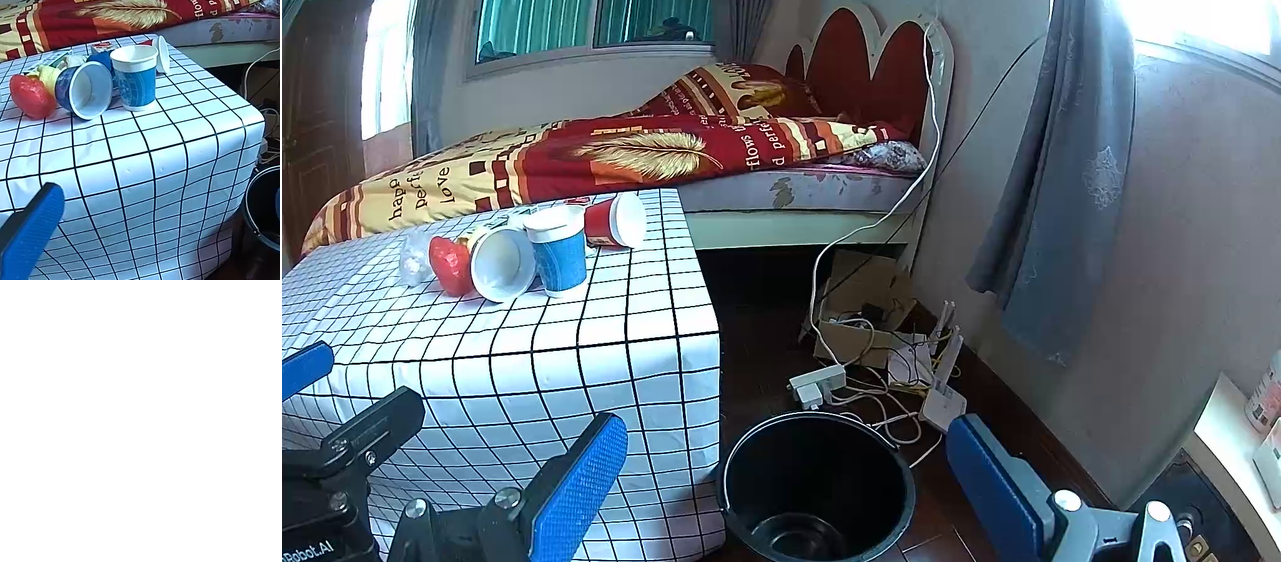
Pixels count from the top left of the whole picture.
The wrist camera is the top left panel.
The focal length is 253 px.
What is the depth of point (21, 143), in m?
0.318
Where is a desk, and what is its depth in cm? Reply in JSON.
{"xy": [134, 161], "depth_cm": 29.7}
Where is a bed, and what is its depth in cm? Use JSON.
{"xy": [216, 29], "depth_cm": 90.7}
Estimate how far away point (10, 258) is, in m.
0.062
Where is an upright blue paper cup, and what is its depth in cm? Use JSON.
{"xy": [134, 83], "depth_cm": 35.0}
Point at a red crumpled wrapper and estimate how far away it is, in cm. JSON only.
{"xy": [30, 95], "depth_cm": 33.7}
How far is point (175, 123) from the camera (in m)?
0.348
